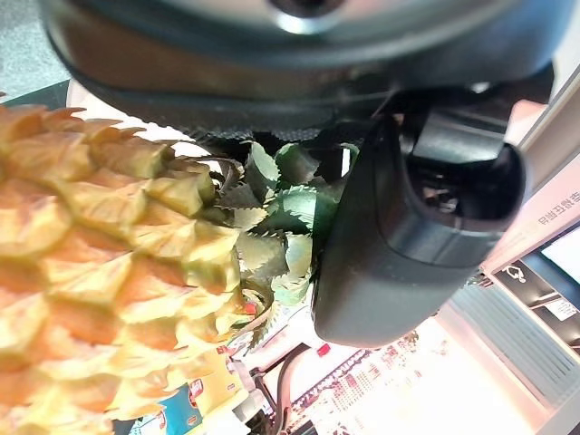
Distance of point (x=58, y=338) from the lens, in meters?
Roughly 0.078 m from the viewpoint.

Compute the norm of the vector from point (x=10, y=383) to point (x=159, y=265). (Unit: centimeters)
About 5.1 cm, straight-line.

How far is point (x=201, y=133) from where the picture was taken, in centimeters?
It's roughly 7.9 cm from the lens.

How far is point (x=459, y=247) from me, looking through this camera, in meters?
Depth: 0.055 m.

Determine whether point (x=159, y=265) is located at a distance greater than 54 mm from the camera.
Yes

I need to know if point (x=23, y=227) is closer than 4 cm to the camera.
No

